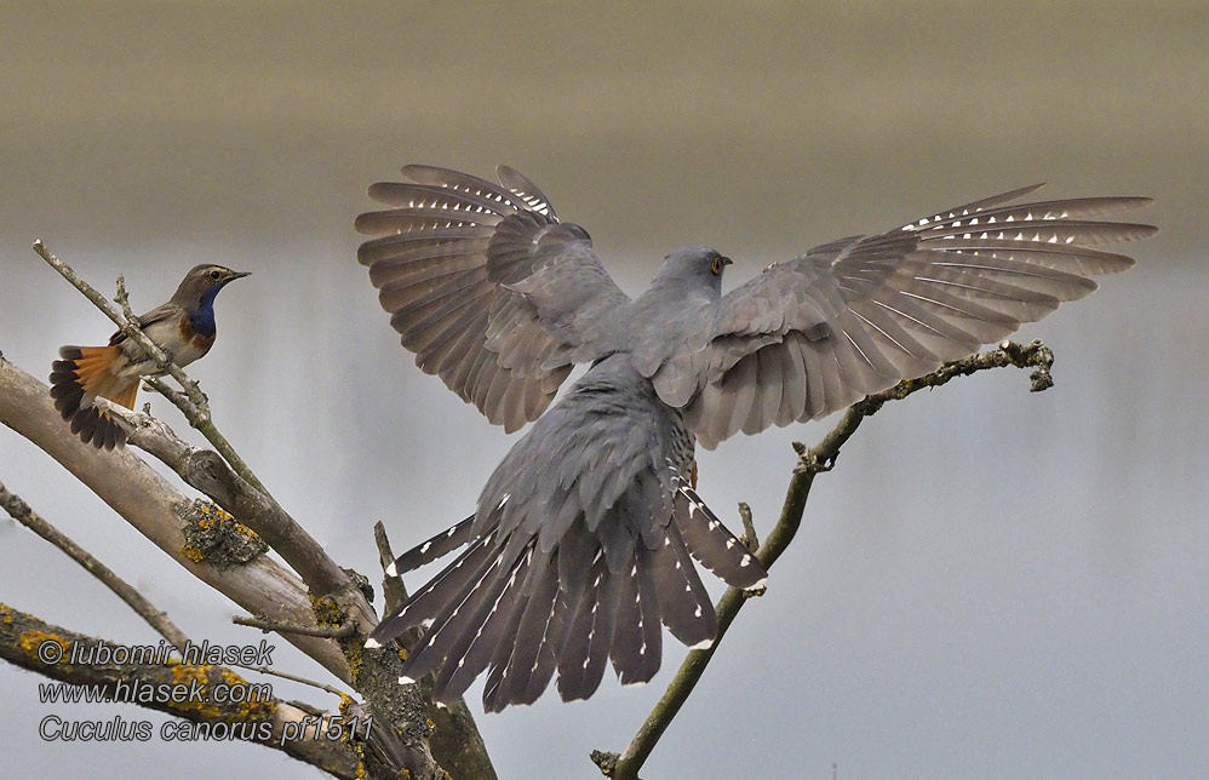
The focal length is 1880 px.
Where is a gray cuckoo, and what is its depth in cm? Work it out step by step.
Pixel: (659, 401)
Edge pixels: (393, 565), (1144, 201)
Span in pixels = sqrt((1144 - 393)^2 + (565 - 201)^2) = 835 px
True span: about 53.3 cm
Depth = focal length * true span / span in pixels = 1880 * 53.3 / 835 = 120.0 cm
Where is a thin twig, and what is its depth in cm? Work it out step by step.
Pixel: (162, 362)
Edge pixels: (39, 239), (267, 493)
Span in pixels = sqrt((267 - 39)^2 + (493 - 239)^2) = 341 px
True span: about 18.3 cm
Depth = focal length * true span / span in pixels = 1880 * 18.3 / 341 = 100.9 cm
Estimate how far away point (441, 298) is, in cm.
146.2
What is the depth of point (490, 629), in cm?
105.7
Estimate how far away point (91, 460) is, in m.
1.212
